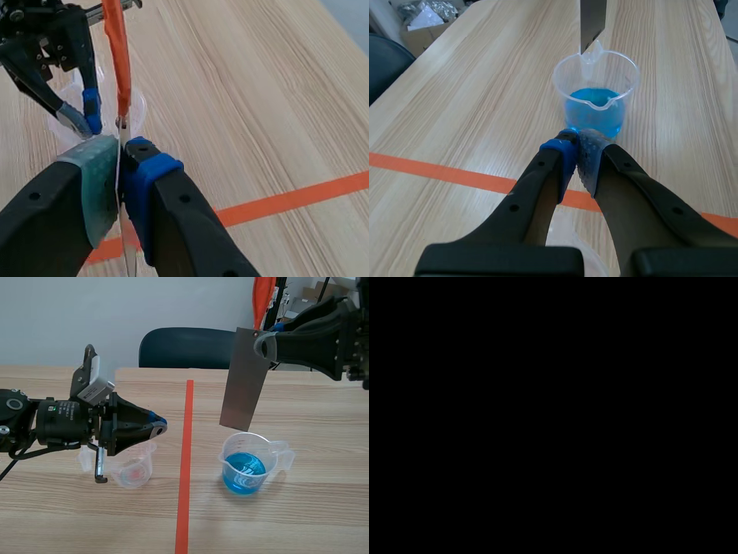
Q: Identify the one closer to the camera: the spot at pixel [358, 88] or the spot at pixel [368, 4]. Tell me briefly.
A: I'd say the spot at pixel [358, 88].
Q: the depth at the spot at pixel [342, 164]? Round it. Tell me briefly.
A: Its depth is about 46 cm.
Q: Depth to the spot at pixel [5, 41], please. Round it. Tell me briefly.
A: The camera is 27 cm from the spot at pixel [5, 41].
